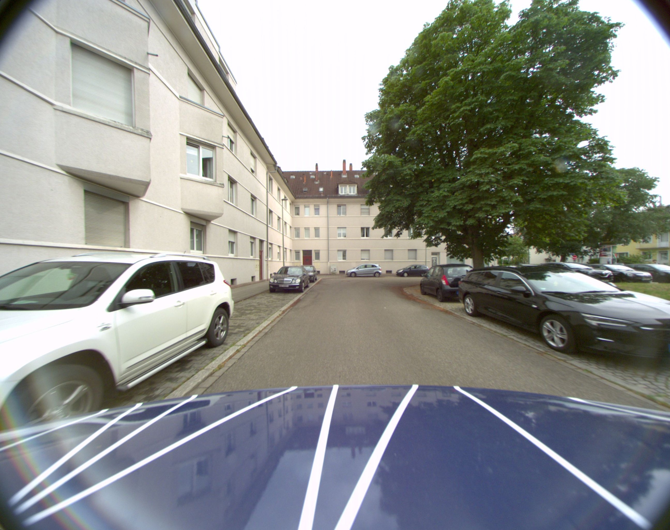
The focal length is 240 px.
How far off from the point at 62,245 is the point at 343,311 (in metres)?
7.23

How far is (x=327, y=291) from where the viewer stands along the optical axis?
14.2 meters

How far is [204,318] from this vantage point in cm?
391

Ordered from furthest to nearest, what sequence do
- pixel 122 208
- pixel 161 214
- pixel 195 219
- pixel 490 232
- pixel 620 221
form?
pixel 620 221 → pixel 490 232 → pixel 195 219 → pixel 161 214 → pixel 122 208

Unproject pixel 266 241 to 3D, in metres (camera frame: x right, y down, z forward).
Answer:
(-5.84, -2.19, 19.59)

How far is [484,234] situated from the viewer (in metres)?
15.1

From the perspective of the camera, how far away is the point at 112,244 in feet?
21.3

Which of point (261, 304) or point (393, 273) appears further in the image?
point (393, 273)

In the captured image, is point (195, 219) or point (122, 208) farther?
point (195, 219)

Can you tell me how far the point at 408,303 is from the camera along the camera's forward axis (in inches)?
396

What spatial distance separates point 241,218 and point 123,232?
325 inches

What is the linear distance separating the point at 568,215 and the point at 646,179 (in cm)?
3243

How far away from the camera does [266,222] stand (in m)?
20.0

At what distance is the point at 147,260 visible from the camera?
24.6 ft

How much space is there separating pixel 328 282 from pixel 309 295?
7.86 meters

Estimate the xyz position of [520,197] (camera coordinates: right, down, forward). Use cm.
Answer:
(895, -341, 1144)

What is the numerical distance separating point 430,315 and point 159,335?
7337 millimetres

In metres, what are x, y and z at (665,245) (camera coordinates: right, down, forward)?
(53.08, -3.47, 37.98)

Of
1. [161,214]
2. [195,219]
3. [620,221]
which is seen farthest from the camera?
[620,221]

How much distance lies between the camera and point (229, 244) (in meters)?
13.8

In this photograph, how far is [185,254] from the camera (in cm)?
935

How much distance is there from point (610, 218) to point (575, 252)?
5.29 meters

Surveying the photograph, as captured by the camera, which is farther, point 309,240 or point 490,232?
point 309,240
